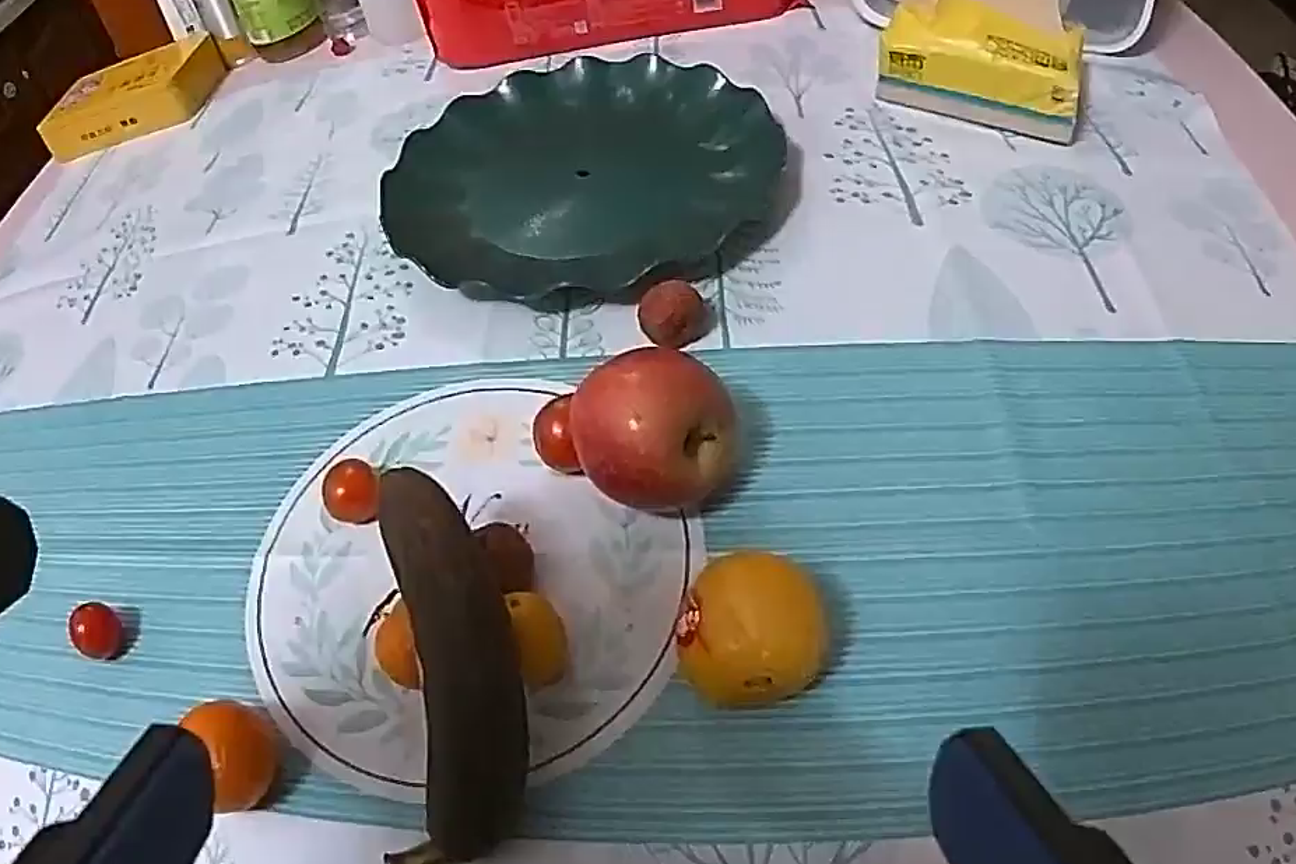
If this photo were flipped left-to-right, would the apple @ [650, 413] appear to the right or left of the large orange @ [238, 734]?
Left
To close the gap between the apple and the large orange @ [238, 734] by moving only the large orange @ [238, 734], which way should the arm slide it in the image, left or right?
Right
